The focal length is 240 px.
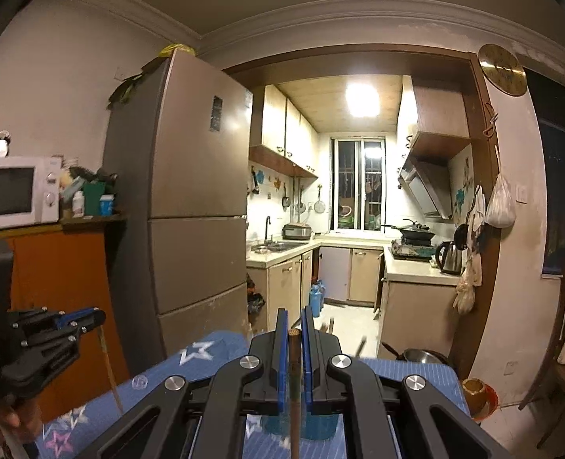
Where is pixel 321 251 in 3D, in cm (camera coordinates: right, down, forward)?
(47.5, 27.0, 296.5)

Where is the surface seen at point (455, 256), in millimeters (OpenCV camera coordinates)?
(1103, 152, 1265)

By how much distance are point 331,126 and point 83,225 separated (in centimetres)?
306.6

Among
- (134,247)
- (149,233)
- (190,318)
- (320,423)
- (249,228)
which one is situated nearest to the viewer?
(320,423)

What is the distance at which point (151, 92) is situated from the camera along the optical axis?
2.556 feet

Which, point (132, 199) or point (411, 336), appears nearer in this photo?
point (132, 199)

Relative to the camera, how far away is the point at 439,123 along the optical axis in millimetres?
1176

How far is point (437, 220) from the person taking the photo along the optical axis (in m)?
2.001

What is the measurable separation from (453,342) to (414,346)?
0.914 feet

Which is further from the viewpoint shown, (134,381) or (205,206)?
(205,206)

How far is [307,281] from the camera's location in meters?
2.485

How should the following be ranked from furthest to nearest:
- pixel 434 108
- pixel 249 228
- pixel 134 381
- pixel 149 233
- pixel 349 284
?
pixel 349 284 > pixel 249 228 > pixel 434 108 > pixel 149 233 > pixel 134 381

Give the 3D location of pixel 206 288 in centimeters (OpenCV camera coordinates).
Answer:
(-32.6, 24.5, 98.5)

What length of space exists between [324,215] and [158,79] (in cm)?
286.5

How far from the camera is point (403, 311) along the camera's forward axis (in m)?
1.304

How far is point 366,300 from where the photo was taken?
2757 millimetres

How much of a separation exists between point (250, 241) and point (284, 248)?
364 mm

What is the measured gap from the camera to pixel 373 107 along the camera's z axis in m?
2.306

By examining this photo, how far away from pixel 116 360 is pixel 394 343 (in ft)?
5.195

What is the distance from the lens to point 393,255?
1920 millimetres

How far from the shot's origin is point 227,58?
4.611ft

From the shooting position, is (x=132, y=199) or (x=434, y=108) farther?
(x=434, y=108)

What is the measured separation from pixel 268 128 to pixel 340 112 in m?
1.158
